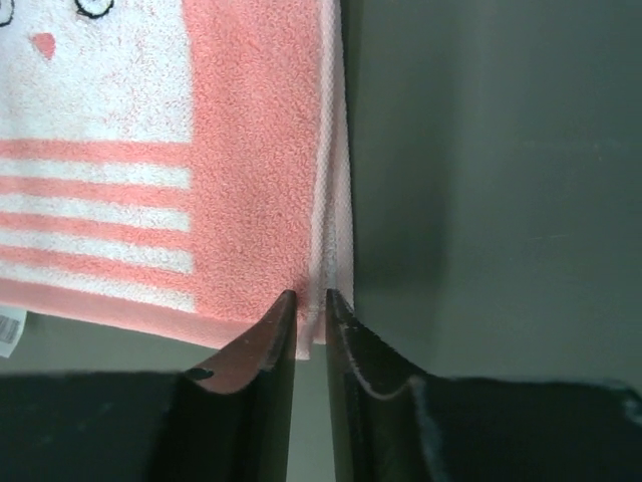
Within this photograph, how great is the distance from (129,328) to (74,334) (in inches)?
2.22

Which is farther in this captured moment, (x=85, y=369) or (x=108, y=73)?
(x=85, y=369)

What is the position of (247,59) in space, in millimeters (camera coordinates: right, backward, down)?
(-26, -137, -65)

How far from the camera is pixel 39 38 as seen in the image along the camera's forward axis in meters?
0.164

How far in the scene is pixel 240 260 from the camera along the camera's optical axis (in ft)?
0.515

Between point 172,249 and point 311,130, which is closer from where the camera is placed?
point 311,130

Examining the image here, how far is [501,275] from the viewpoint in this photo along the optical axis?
13.3 centimetres

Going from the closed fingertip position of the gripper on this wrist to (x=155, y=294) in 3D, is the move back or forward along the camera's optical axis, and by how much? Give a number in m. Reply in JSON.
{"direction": "forward", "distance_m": 0.027}

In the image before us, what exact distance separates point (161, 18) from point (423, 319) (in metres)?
0.148

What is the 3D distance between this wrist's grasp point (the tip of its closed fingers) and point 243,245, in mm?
34

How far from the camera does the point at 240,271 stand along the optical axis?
158mm

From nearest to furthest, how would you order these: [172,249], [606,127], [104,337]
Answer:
[606,127] < [172,249] < [104,337]

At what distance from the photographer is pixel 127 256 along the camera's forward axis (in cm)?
17.6

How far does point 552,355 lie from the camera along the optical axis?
13.4cm

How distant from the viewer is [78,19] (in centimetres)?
15.6

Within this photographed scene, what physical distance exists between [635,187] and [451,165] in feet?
0.172

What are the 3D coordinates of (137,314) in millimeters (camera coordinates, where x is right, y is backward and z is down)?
(-86, -183, 33)

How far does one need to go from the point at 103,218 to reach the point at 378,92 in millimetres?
132

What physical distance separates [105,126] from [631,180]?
0.627 ft

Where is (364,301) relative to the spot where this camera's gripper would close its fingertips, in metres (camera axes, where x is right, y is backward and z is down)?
(0.021, -0.003, 0.002)

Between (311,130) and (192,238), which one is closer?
(311,130)

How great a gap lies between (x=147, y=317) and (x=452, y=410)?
0.576 ft

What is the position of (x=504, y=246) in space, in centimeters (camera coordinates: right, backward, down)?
(6.1, -13.0, 0.1)

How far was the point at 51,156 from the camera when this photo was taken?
0.178 metres

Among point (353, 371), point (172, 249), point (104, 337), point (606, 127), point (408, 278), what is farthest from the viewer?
point (104, 337)

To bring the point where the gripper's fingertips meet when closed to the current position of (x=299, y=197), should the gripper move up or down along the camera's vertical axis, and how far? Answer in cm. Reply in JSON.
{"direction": "up", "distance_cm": 3.7}

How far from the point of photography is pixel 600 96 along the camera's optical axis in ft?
0.366
